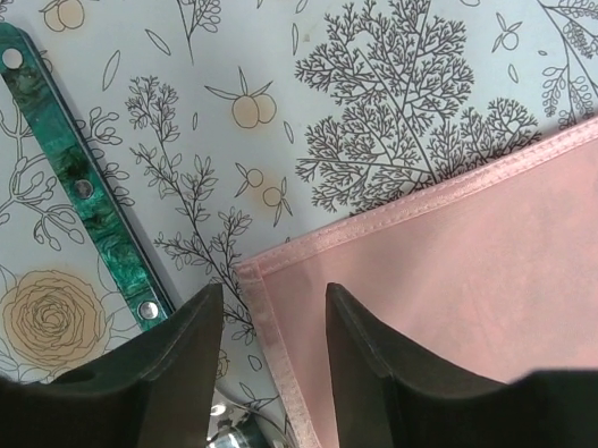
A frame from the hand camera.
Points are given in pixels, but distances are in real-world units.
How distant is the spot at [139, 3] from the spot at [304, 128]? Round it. around 0.07 m
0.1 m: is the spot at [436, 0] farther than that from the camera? yes
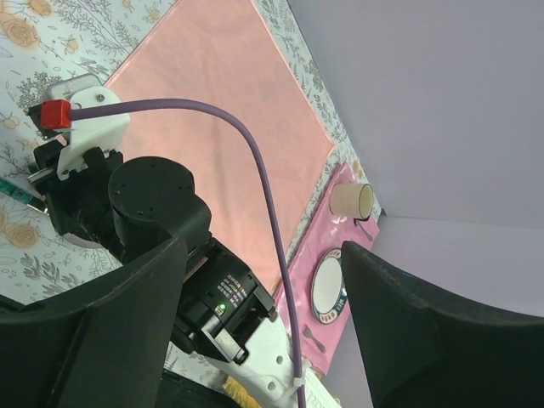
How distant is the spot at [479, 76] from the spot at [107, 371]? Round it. around 0.80 m
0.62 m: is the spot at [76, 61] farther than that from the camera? no
